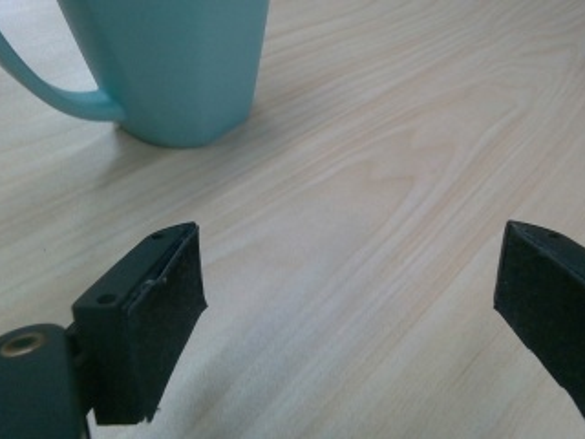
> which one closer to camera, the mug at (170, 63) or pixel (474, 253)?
the mug at (170, 63)
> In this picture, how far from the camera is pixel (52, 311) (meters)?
0.143 meters
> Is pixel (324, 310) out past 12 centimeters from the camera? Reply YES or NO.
YES
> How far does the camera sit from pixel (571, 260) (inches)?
2.9 inches
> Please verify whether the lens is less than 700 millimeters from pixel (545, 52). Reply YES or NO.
YES
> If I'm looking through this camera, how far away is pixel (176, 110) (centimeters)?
17.2 centimeters
